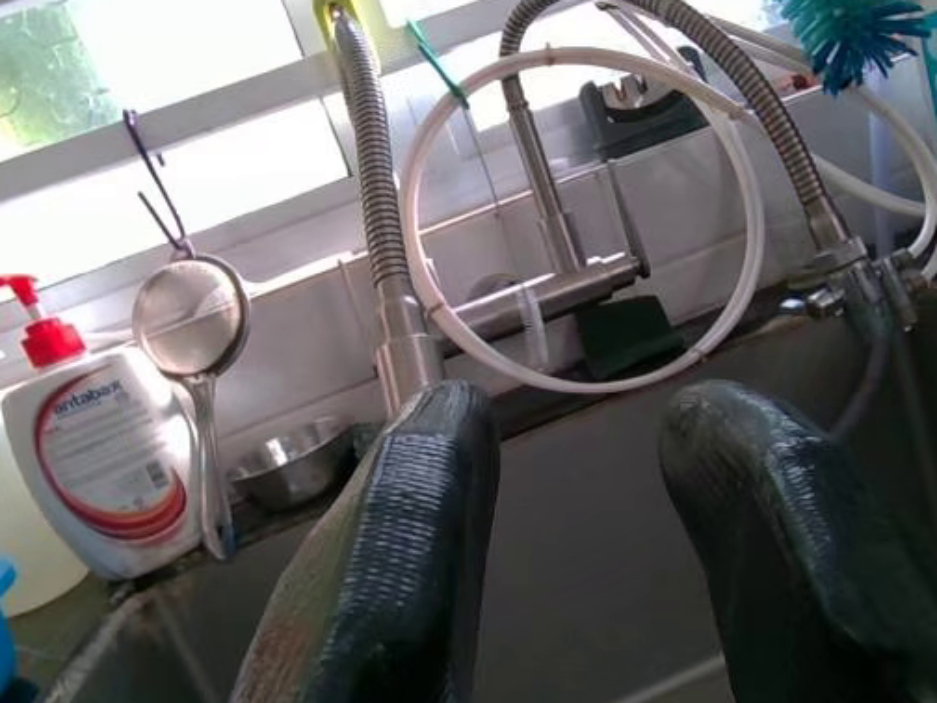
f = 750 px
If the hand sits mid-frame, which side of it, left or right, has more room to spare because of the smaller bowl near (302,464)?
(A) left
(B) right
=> B
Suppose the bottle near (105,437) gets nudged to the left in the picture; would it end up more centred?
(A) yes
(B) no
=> B
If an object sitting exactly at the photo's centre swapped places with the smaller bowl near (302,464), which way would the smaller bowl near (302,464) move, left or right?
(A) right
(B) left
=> A
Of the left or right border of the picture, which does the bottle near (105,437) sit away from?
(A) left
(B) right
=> B
